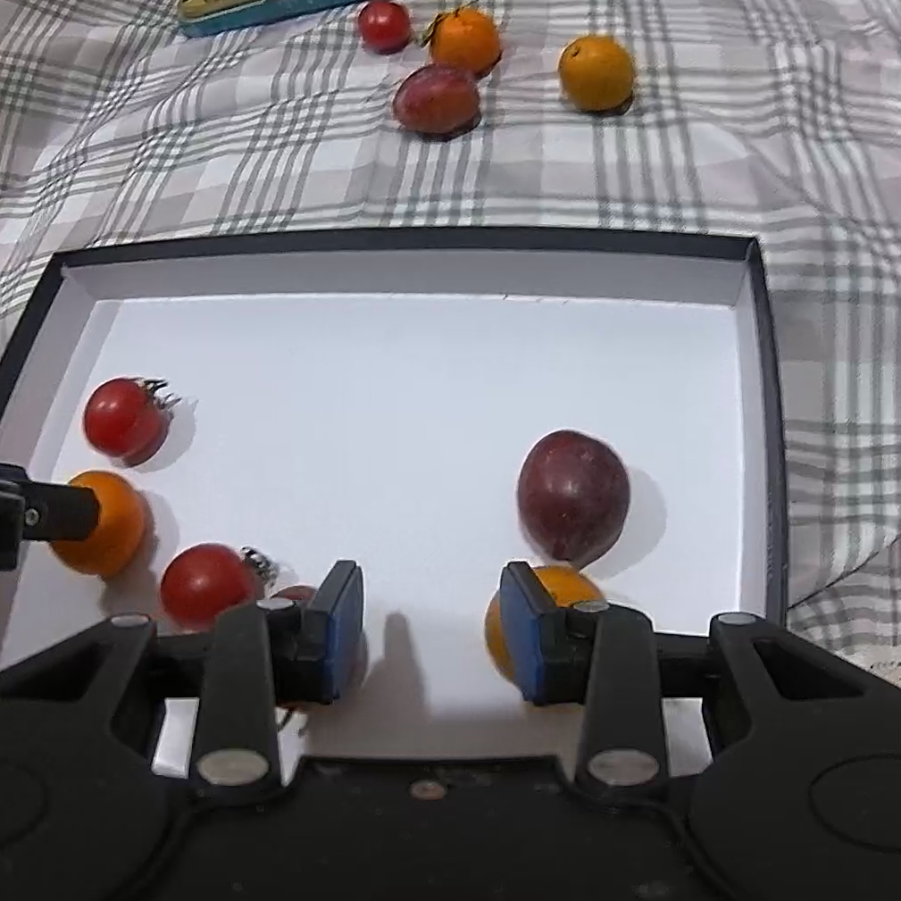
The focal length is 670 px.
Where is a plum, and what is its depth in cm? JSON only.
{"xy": [574, 488], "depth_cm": 20.6}
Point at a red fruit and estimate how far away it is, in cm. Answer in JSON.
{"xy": [386, 28], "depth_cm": 37.1}
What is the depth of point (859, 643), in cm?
22.7
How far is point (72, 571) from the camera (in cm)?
26.5
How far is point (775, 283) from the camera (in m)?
0.252
